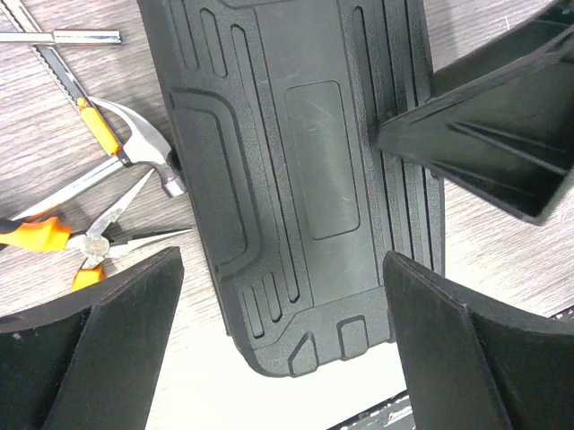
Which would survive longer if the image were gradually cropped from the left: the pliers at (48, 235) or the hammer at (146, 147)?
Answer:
the hammer
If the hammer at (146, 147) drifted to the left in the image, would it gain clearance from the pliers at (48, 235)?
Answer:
no
